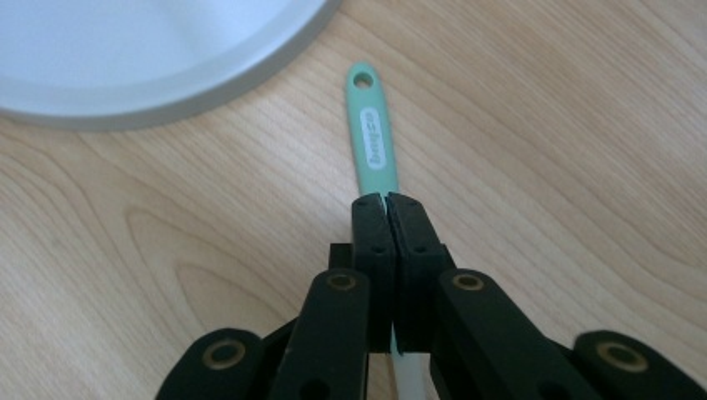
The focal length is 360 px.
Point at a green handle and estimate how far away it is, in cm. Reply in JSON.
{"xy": [369, 122], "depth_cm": 13.7}
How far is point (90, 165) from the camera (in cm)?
13.4
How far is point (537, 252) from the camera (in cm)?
13.5
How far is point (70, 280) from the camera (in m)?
0.13
